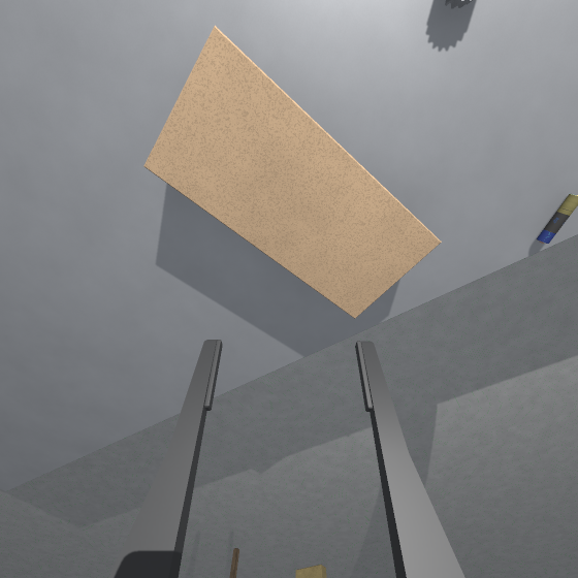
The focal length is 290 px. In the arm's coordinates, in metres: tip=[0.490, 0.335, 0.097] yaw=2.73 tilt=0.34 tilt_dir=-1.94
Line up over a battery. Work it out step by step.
Battery: at (558, 219)
Spot straight below the gripper: (291, 240)
Error right in the picture ≈ 0.240 m
Error up in the picture ≈ 0.009 m
Picture right, in the arm's axes = (cos(yaw), sin(yaw)) = (cos(2.73), sin(2.73)) = (-0.916, 0.400)
Picture up, in the arm's axes = (-sin(yaw), cos(yaw)) = (-0.400, -0.916)
Move = error right × picture right + error up × picture up = 0.240 × (-0.916, 0.400) + 0.009 × (-0.400, -0.916) = (-0.223, 0.088) m
Goal = tip + move = (0.490, 0.335) + (-0.223, 0.088) = (0.267, 0.423) m
Length of the move = √((-0.223)² + 0.088²) = 0.240 m
Lined up before the move (within 0.02 m)? 0.240 ≥ 0.02, so no
